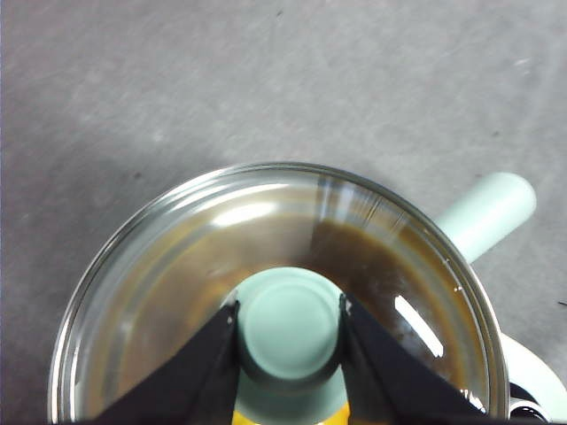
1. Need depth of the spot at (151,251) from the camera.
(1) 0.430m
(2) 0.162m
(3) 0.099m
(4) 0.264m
(2)
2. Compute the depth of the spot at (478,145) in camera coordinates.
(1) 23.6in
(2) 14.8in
(2)
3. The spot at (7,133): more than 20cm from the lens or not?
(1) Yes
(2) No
(1)
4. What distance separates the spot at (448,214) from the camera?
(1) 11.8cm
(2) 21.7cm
(2)
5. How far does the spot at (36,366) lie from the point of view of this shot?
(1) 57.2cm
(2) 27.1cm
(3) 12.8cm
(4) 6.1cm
(2)
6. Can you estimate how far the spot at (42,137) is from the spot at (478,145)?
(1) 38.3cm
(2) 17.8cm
(1)
